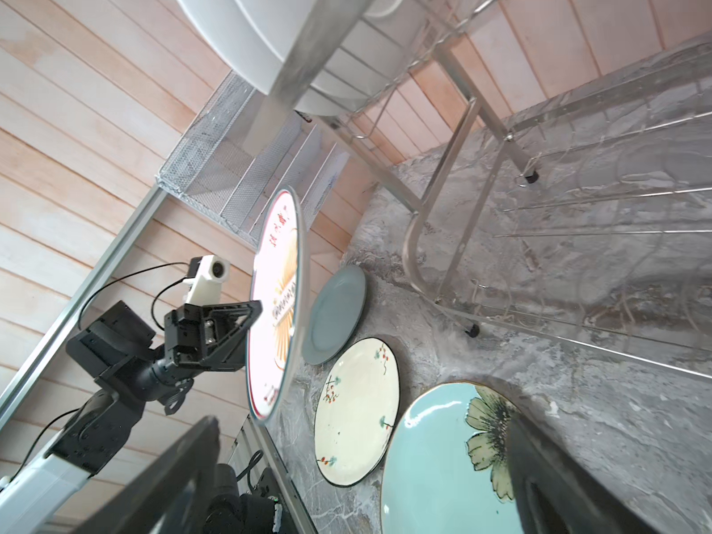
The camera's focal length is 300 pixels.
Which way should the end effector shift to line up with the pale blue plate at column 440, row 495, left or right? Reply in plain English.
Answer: The pale blue plate at column 440, row 495 is positioned to the gripper's right.
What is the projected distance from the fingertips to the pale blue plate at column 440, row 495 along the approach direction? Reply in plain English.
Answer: In the gripper's forward direction, the gap from the tips to the pale blue plate at column 440, row 495 measures 11.7cm.
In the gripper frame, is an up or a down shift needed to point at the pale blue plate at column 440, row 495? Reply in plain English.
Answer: In gripper coordinates, the vertical direction toward the pale blue plate at column 440, row 495 is down.
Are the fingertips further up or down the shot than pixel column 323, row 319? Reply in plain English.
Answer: The fingertips are further down in the shot.
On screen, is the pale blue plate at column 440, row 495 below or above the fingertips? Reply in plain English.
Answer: The pale blue plate at column 440, row 495 appears below the fingertips in the picture.
